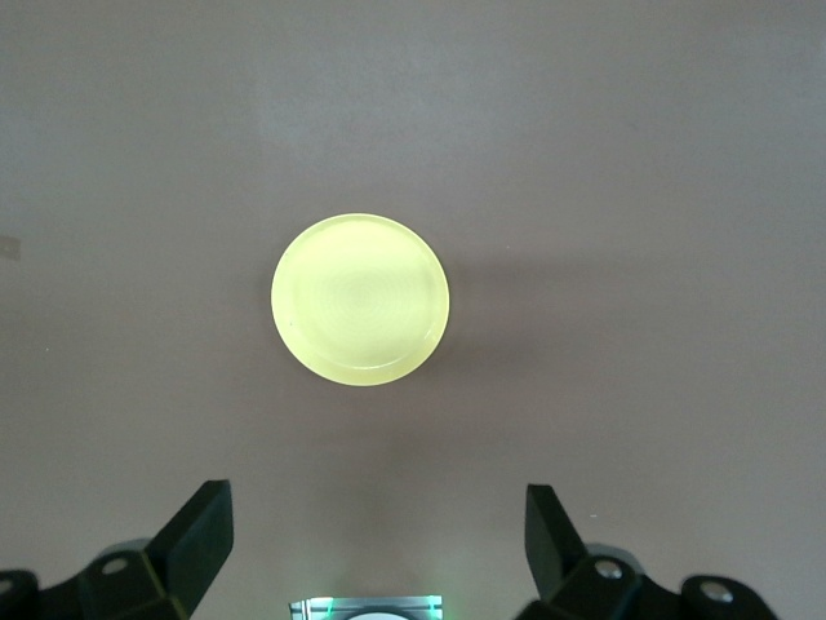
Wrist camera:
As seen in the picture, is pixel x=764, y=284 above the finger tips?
yes
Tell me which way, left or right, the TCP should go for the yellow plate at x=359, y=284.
left
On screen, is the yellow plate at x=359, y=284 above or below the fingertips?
above
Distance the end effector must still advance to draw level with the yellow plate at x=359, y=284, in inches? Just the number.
14.7
